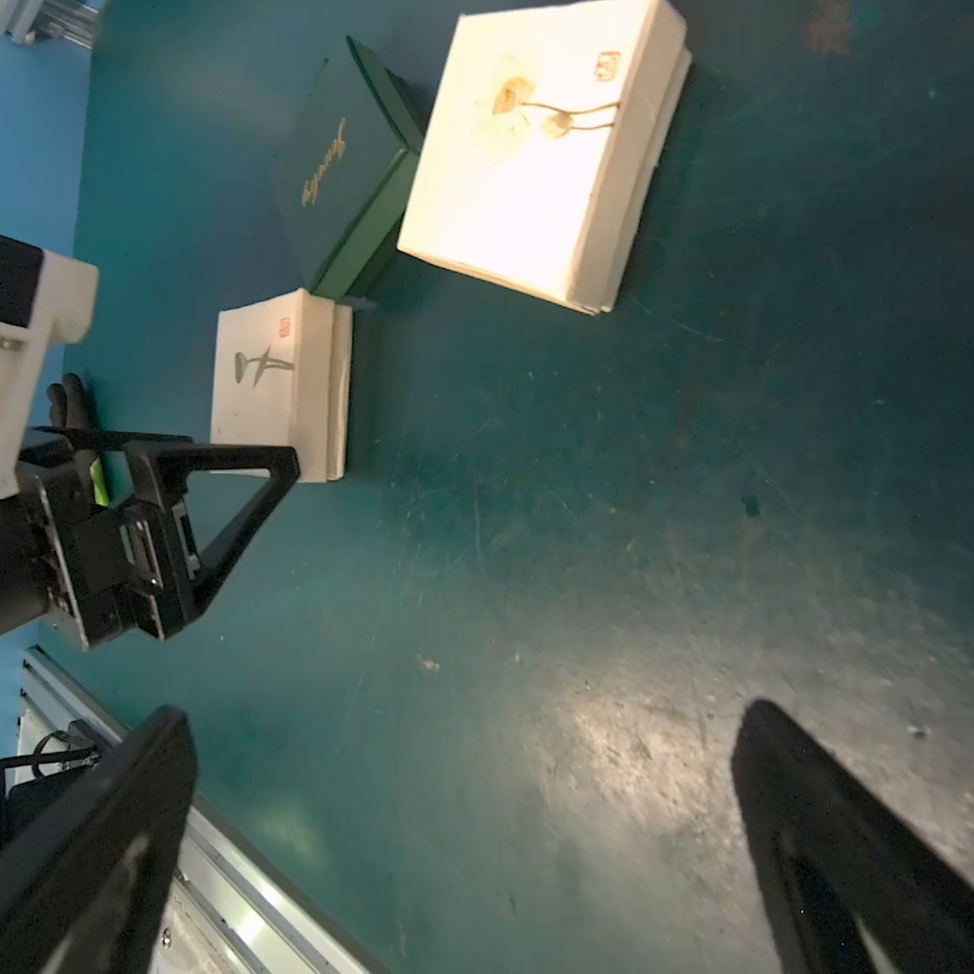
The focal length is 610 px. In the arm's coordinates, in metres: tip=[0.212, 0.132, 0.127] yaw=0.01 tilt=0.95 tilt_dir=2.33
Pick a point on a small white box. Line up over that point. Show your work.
Small white box: pixel (561, 84)
Spot straight below the gripper: (727, 652)
Offset right in the image ≈ -0.026 m
Offset up in the image ≈ 0.163 m
Image right, in the arm's axes = (cos(yaw), sin(yaw)) = (cos(0.01), sin(0.01)) = (1.000, 0.010)
Image up, in the arm's axes = (-sin(yaw), cos(yaw)) = (-0.010, 1.000)
Move = offset right × image right + offset up × image up = -0.026 × (1.000, 0.010) + 0.163 × (-0.010, 1.000) = (-0.028, 0.163) m
Goal = tip + move = (0.212, 0.132) + (-0.028, 0.163) = (0.184, 0.295) m
Distance to move = √((-0.028)² + 0.163²) = 0.165 m
Lined up before moving (within 0.02 m)? 0.165 ≥ 0.02, so no
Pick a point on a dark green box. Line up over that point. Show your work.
Dark green box: pixel (350, 152)
Spot straight below the gripper: (727, 652)
Offset right in the image ≈ -0.139 m
Offset up in the image ≈ 0.189 m
Image right, in the arm's axes = (cos(yaw), sin(yaw)) = (cos(0.01), sin(0.01)) = (1.000, 0.010)
Image up, in the arm's axes = (-sin(yaw), cos(yaw)) = (-0.010, 1.000)
Move = offset right × image right + offset up × image up = -0.139 × (1.000, 0.010) + 0.189 × (-0.010, 1.000) = (-0.141, 0.188) m
Goal = tip + move = (0.212, 0.132) + (-0.141, 0.188) = (0.071, 0.320) m
Distance to move = √((-0.141)² + 0.188²) = 0.235 m
Lined up before moving (within 0.02 m)? 0.235 ≥ 0.02, so no
